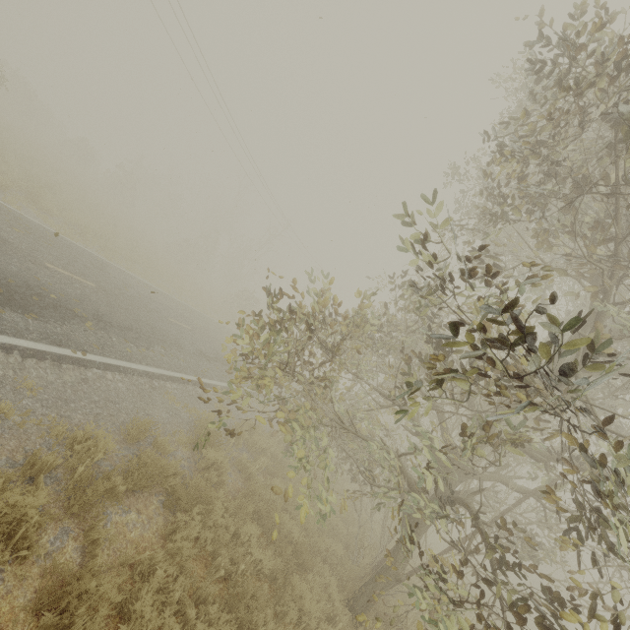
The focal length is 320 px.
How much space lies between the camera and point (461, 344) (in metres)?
2.17

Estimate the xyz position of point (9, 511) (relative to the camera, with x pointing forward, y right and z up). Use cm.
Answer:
(322, -313, -201)

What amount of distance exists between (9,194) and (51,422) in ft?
36.9

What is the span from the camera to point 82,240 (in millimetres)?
13594

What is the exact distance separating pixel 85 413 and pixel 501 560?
6936 mm

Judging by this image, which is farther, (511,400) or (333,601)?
(333,601)

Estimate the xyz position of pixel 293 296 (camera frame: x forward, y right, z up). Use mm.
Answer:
(5746, -386, 332)

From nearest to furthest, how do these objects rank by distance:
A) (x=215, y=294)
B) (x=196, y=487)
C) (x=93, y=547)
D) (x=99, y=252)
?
(x=93, y=547) → (x=196, y=487) → (x=99, y=252) → (x=215, y=294)

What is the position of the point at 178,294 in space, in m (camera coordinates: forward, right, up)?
(19.89, -8.61, 1.27)

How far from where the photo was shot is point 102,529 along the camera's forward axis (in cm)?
401

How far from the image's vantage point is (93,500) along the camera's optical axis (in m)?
4.06

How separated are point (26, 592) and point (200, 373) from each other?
7975mm

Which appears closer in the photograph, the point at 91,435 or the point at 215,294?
the point at 91,435

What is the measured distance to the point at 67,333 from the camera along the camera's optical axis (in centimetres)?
682

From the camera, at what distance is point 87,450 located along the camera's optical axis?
4840 millimetres

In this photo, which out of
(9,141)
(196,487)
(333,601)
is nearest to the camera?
(196,487)

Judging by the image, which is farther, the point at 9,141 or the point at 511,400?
the point at 9,141

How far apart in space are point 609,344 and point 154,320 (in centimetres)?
1220

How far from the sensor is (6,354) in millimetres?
5258

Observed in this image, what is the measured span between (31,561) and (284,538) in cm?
505

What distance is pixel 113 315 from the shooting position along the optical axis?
9.19 metres
